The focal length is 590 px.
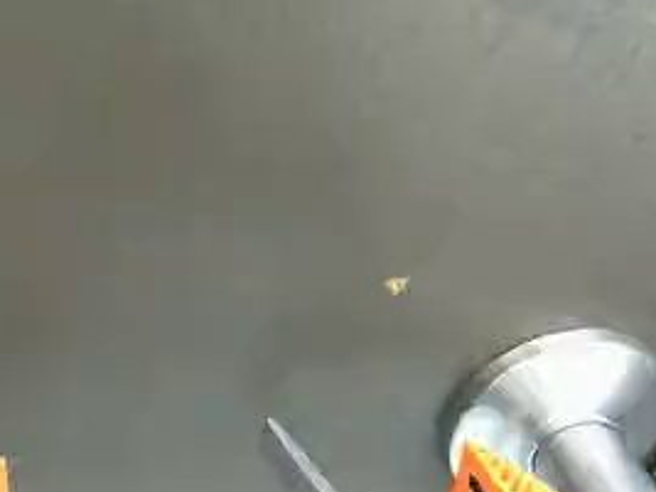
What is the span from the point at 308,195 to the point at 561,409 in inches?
4.97

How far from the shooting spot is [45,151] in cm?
16.7

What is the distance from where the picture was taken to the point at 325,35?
0.174 m

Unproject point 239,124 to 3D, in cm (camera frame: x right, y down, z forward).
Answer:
(-2.7, -3.5, 17.8)

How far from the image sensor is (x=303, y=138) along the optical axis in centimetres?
18.4

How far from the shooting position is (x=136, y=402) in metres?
0.208

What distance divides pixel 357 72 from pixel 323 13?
18 mm

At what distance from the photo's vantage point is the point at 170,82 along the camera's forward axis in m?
0.169

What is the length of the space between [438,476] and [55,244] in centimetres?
18.5

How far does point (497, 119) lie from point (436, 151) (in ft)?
0.063

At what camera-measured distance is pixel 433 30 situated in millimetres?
181

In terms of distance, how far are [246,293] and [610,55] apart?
0.126 m

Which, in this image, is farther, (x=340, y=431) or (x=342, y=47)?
(x=340, y=431)

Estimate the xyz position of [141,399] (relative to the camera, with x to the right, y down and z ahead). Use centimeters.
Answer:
(-7.0, 5.7, 20.8)

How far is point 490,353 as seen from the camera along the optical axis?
0.761 feet

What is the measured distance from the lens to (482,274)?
0.217 metres

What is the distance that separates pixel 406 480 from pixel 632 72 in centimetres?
16.7

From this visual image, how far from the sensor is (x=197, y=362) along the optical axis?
0.207m

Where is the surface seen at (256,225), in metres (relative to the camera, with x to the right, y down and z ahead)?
(-0.024, -0.006, 0.191)

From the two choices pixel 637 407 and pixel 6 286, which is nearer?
pixel 6 286
